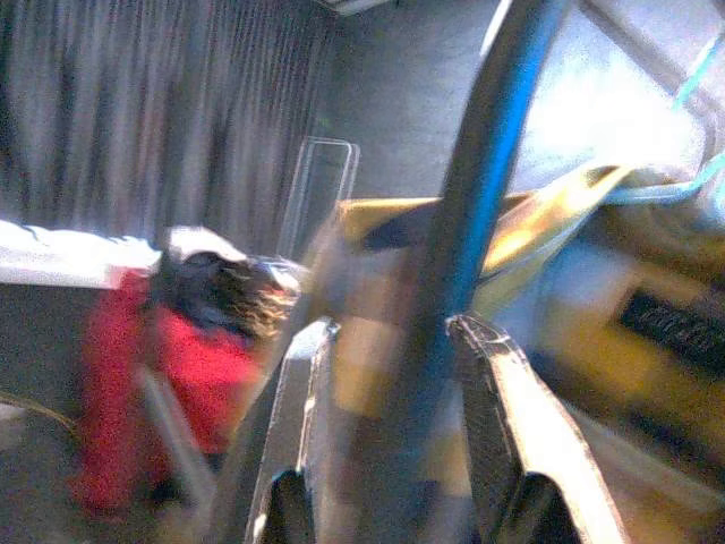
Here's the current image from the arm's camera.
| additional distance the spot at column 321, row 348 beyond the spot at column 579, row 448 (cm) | 2.6 |
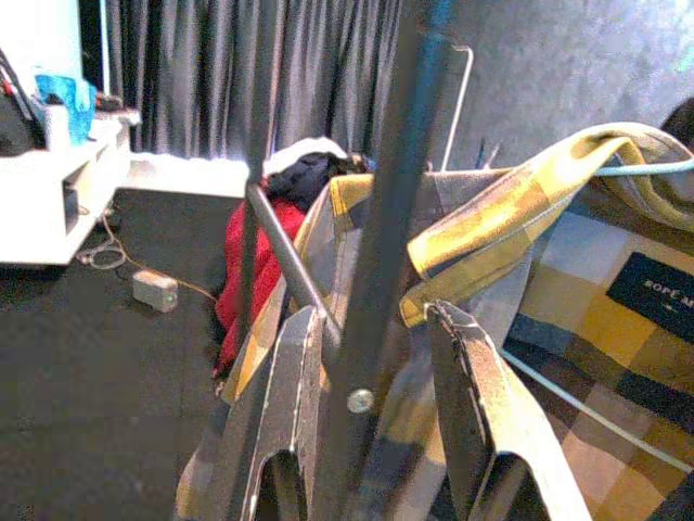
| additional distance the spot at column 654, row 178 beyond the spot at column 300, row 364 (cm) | 16.0 |
